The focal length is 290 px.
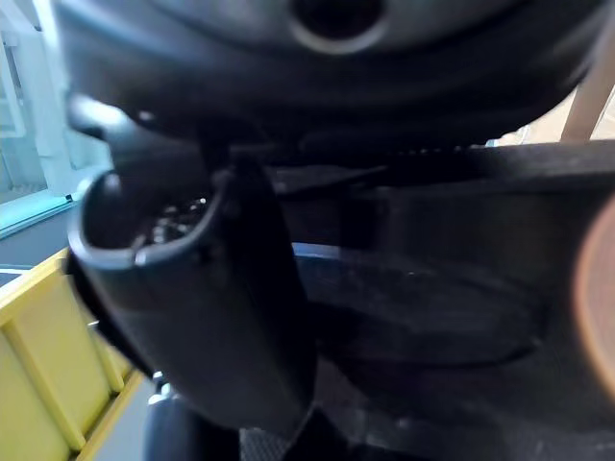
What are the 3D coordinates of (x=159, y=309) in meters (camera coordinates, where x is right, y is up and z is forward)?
(-0.028, -0.013, 0.054)

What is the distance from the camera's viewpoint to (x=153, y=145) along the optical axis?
5.7 cm

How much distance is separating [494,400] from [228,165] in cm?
9.9

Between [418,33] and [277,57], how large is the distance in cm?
2.3

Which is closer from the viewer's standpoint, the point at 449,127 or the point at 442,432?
the point at 449,127

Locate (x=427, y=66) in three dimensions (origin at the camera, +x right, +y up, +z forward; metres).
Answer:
(0.019, 0.029, 0.048)

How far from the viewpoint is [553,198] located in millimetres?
63

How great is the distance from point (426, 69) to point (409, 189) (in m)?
0.026

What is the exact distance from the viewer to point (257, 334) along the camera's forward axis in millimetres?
65

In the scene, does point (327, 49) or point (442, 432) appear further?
point (442, 432)

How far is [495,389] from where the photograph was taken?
0.282ft

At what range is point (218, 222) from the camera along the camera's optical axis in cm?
5.3

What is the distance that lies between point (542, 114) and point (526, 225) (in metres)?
0.024

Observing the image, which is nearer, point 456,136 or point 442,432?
point 456,136

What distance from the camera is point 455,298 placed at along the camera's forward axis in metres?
0.080

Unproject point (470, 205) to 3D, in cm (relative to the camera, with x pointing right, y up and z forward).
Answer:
(3.7, 0.8, 6.7)

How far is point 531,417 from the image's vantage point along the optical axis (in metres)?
0.087

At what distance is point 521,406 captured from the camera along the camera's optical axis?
0.283 feet

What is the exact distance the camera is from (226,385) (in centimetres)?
6.9

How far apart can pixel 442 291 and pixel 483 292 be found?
0.033ft
